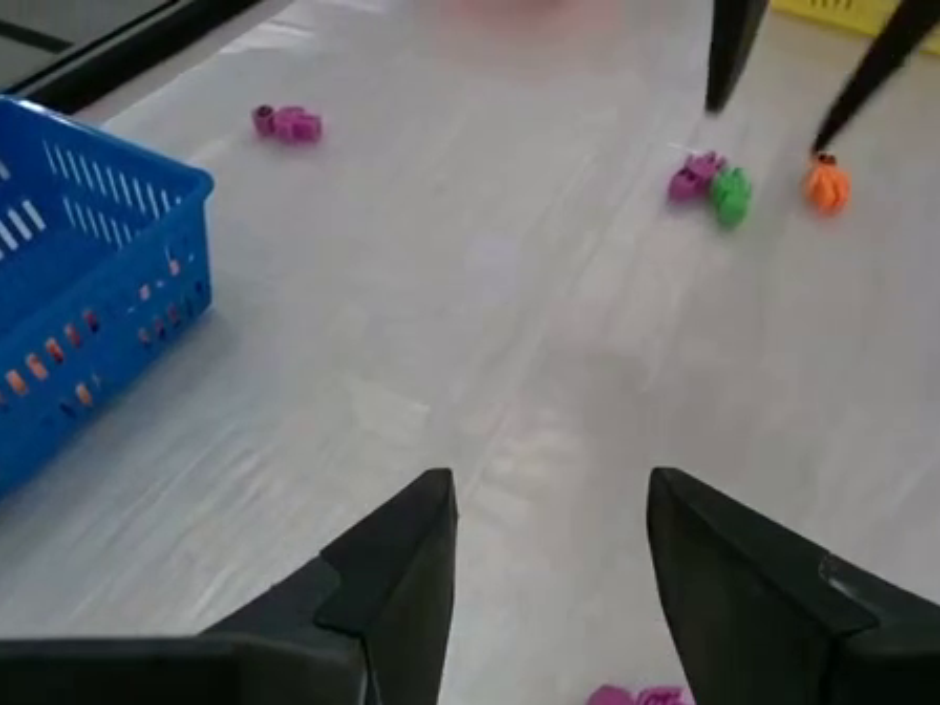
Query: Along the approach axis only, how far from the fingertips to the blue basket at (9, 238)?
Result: 16.4 cm.
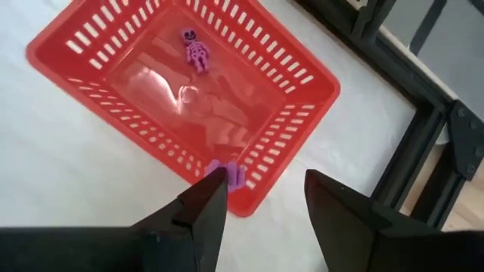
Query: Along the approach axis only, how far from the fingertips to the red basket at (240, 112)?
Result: 11.1 cm.
